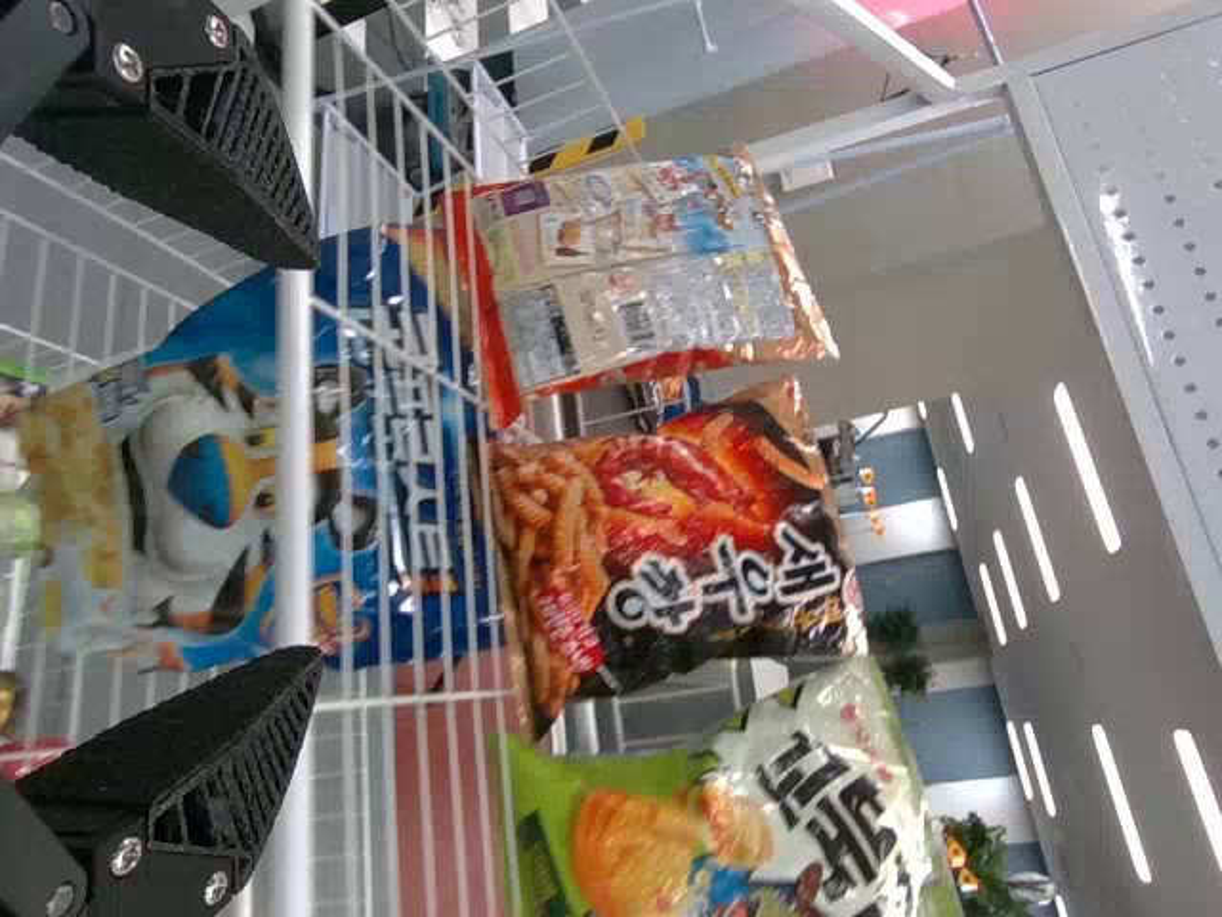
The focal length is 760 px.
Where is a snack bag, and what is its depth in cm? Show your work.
Pixel: (795, 812)
Edges: (514, 817), (920, 785)
Size in the image = √((920 - 514)² + (817 - 785)²) = 407 px
Physical size ≈ 21.2 cm
Distance = focal length × physical size / size in the image = 760 × 21.2 / 407 = 39.6 cm
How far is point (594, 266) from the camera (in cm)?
44.8
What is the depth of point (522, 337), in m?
0.434
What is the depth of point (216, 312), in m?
0.466
